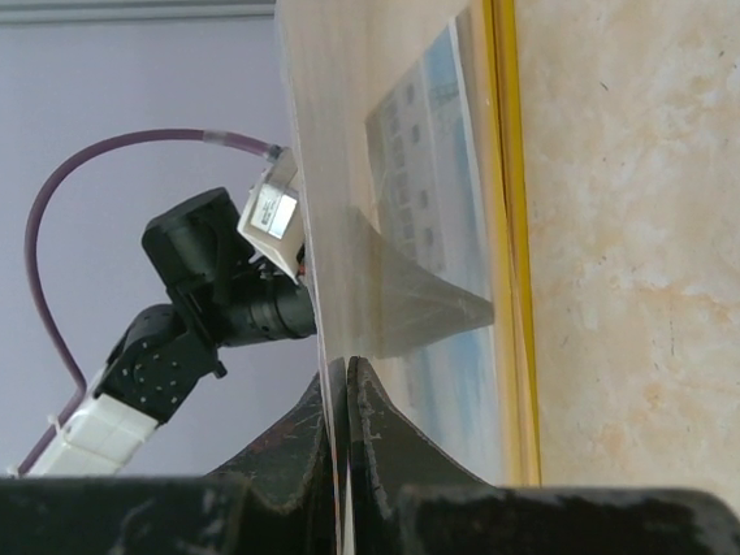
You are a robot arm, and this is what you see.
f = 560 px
[request] So is pixel (x=112, y=377) further from the camera than 24 inches, would you say?
[reply] No
[request] Tell me how far it is between pixel (x=542, y=363) and pixel (x=146, y=86). Tell me briefly.
[reply] 28.5 inches
[request] In this photo, does pixel (x=671, y=102) lie less than 20 inches from the point the shot was taken from?
[reply] Yes
[request] Camera-wise, pixel (x=81, y=330) or pixel (x=533, y=316), which is closer? Tell me briefly.
[reply] Pixel (x=533, y=316), it seems.
